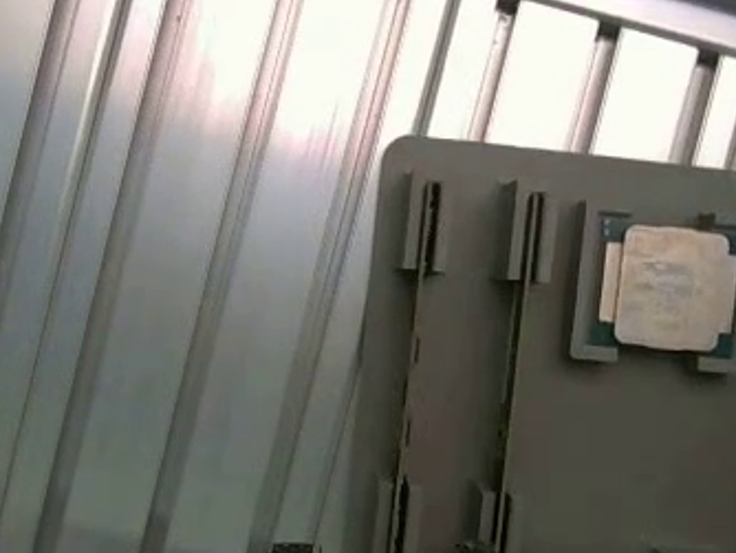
Report the depth value at the tray located at column 626, row 496. Tell me briefly.
Answer: About 32.6 cm from the camera.
how far apart the spot at column 686, row 31 and the tray located at column 626, row 496
Tell me briefly.
Answer: Around 17.8 cm.
The spot at column 485, row 53 is how far from the spot at column 523, row 283? Tell me briefly.
Answer: 9.1 cm or so.
Along the viewing direction, how far away is the spot at column 485, row 53? Tell me briefly.
Answer: Close to 33.1 cm.
distance camera the spot at column 626, row 20
Tell me briefly.
Answer: Somewhere near 33.5 cm.
Are the camera and the spot at column 677, row 64 separated by more than 56 cm?
Answer: no
